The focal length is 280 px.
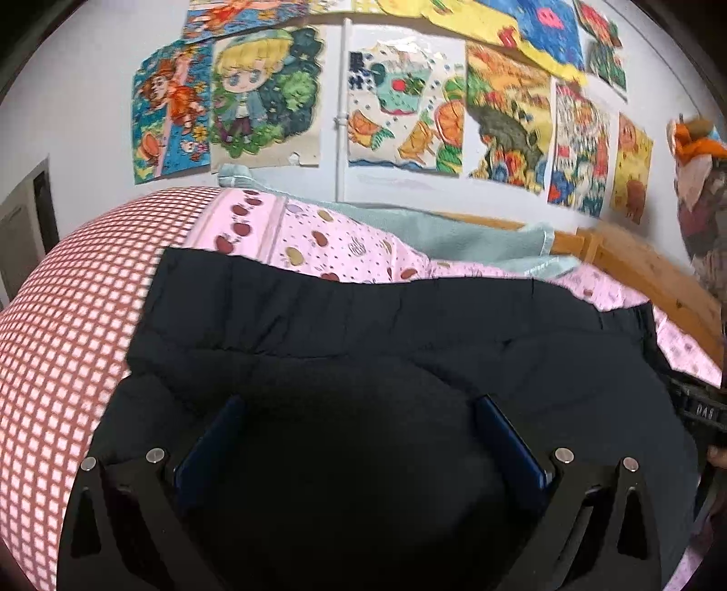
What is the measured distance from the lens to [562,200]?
595mm

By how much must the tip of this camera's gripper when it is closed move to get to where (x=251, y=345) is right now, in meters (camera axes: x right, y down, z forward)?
(-0.058, -0.019, 0.014)

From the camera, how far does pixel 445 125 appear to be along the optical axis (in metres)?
0.503

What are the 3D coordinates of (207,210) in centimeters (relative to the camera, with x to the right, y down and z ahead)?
(-14.2, -9.8, 22.2)

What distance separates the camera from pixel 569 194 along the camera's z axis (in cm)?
58.3

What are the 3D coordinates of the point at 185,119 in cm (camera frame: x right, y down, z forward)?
(-40.5, -45.6, 43.9)

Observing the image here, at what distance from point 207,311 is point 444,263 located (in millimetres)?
308

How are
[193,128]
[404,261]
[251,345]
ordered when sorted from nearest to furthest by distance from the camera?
[251,345], [404,261], [193,128]

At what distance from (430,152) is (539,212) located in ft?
1.150

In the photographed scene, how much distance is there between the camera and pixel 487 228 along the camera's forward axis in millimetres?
523

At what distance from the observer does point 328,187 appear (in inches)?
22.80

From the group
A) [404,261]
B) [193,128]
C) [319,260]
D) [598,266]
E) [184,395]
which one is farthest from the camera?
[598,266]

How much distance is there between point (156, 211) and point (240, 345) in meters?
0.178

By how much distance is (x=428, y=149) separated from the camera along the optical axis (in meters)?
0.537

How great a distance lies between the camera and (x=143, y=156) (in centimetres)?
46.7

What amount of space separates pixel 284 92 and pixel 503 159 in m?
0.530

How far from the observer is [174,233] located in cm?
18.4

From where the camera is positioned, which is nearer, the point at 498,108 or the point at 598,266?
the point at 498,108

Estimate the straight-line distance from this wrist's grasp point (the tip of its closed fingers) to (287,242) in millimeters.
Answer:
179

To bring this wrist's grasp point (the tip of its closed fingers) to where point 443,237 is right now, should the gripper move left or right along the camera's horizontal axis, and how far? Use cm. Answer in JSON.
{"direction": "right", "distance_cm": 15.9}

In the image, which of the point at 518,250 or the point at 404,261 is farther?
the point at 518,250

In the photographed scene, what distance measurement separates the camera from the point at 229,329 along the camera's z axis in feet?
0.477

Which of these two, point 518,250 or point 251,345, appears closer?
point 251,345

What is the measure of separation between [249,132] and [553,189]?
77.8cm

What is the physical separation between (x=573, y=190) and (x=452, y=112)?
1.403 feet

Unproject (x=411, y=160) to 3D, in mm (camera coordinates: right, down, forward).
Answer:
(114, -344, 549)
